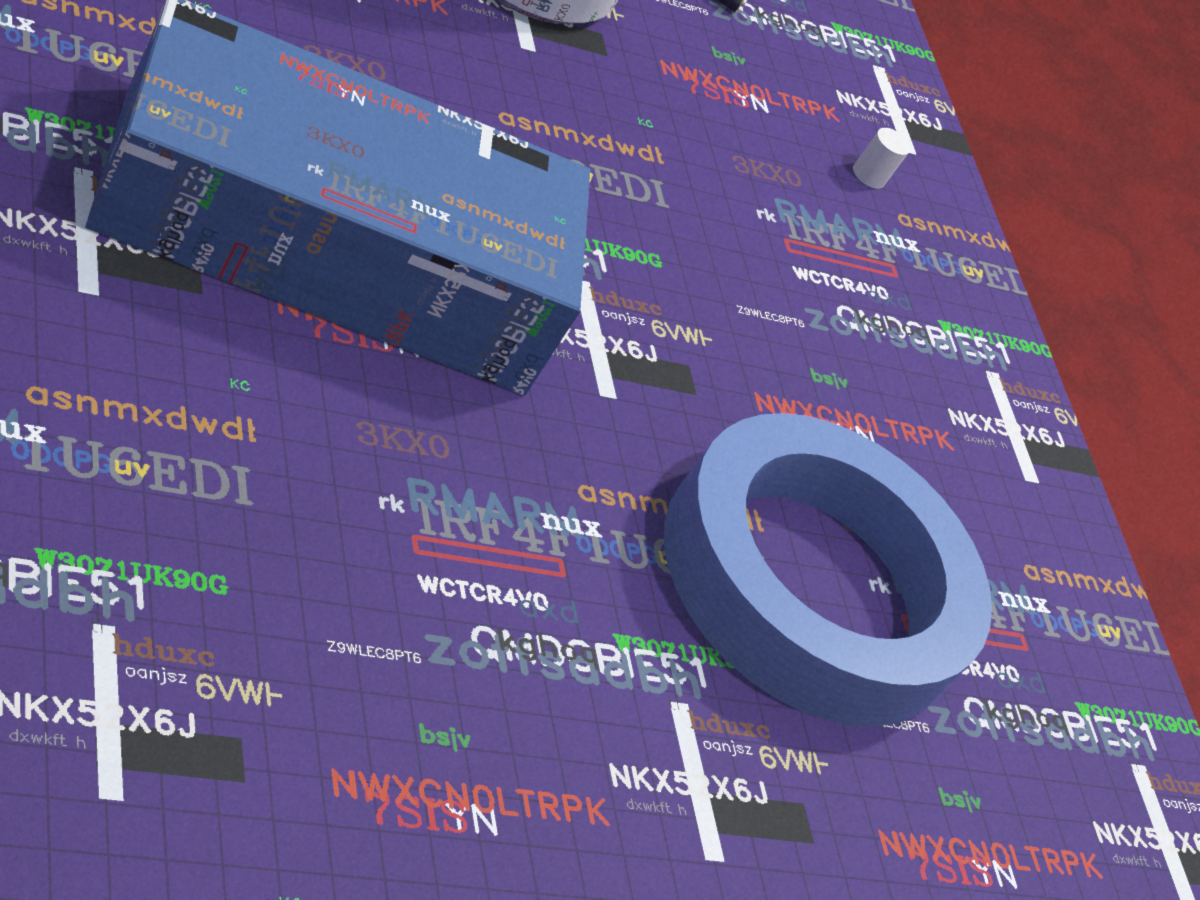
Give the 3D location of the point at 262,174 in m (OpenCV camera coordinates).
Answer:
(-0.104, -0.085, 0.714)

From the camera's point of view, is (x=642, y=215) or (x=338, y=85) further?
(x=642, y=215)

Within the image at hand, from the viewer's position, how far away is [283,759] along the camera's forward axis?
0.63 meters

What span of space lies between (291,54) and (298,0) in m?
0.10

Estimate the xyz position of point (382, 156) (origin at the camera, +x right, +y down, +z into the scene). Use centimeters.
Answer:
(-7.0, -9.5, 74.6)

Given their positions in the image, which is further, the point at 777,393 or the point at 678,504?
the point at 777,393

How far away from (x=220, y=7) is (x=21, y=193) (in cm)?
14.0

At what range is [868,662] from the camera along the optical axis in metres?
0.73

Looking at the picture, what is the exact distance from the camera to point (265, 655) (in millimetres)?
650

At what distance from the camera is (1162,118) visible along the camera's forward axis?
8.561 feet

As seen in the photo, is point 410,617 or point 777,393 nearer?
point 410,617

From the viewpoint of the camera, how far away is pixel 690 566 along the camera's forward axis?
73.7cm

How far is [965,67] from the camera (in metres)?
2.48

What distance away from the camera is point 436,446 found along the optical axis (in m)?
0.74

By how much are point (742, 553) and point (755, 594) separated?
0.053ft

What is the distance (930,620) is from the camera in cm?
76.6

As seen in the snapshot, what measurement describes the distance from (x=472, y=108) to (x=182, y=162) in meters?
0.18

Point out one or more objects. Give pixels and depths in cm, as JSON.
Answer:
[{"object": "box", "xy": [345, 198], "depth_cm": 72.4}, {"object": "cap", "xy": [881, 158], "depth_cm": 94.1}]
